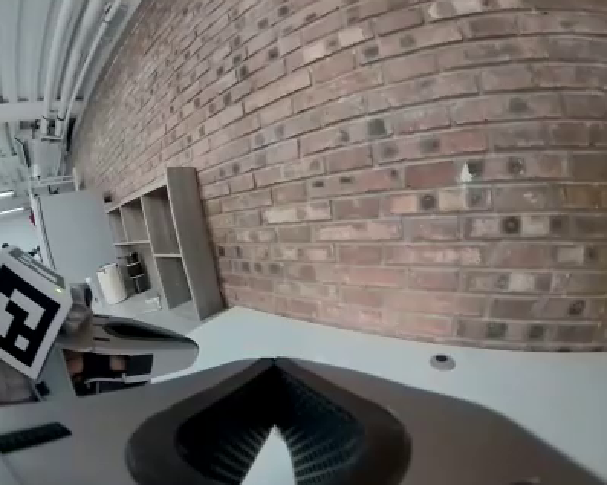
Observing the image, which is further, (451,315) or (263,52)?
(263,52)

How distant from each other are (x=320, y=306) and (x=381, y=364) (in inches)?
9.66

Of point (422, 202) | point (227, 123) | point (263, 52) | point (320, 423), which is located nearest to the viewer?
point (320, 423)

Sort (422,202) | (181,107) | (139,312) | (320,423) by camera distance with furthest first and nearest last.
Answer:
(139,312), (181,107), (422,202), (320,423)

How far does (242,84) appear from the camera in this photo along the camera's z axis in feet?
2.07

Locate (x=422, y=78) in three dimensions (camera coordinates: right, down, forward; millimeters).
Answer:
(257, -339, 410)

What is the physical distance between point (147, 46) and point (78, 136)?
7.024 ft

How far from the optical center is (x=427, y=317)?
0.53 metres

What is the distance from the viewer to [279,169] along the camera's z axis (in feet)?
2.10

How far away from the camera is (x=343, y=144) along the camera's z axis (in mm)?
534

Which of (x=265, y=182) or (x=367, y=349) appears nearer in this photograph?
(x=367, y=349)

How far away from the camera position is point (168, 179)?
0.72 meters

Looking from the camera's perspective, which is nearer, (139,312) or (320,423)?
(320,423)

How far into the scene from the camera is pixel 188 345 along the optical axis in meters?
0.19

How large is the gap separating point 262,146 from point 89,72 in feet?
7.66

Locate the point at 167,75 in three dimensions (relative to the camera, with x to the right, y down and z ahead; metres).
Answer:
(-0.583, -0.757, 0.800)

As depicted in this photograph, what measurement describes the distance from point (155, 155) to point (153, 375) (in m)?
1.16

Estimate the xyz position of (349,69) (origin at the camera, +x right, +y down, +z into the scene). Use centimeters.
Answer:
(11.7, -40.4, 47.6)

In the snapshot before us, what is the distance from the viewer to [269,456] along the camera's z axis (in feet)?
0.97

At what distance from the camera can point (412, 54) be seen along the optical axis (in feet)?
1.32

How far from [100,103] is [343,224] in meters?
2.19

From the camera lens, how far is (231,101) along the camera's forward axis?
66.6 cm

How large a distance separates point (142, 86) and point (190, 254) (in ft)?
3.24
